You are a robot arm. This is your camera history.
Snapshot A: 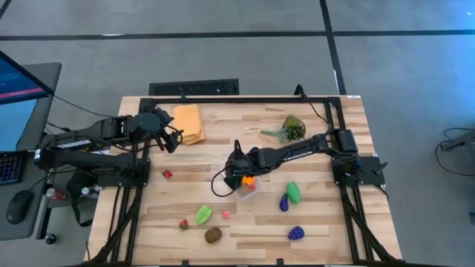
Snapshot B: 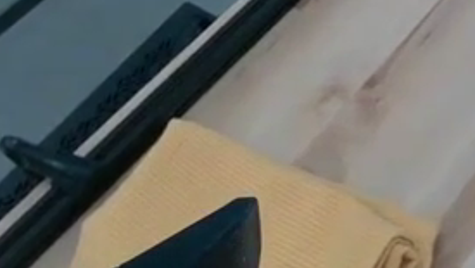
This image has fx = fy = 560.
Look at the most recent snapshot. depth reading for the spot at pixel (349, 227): 31cm.
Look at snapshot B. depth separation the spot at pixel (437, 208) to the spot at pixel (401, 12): 8cm.
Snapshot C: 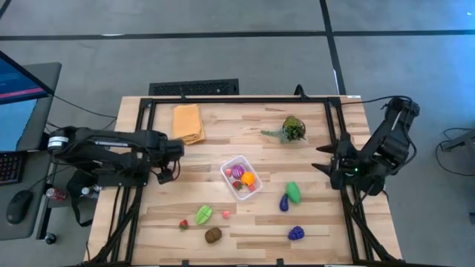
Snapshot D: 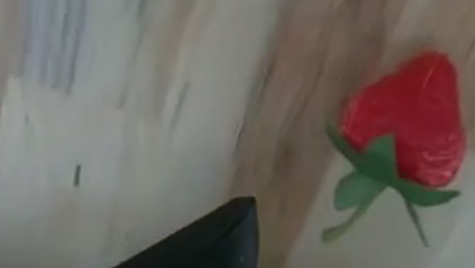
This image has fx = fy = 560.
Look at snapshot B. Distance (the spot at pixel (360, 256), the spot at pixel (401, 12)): 22cm.
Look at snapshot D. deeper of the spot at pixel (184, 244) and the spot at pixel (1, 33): The spot at pixel (1, 33).
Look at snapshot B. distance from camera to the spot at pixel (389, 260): 29cm.
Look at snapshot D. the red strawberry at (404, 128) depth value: 13cm.
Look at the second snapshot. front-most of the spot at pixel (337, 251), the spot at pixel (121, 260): The spot at pixel (337, 251).
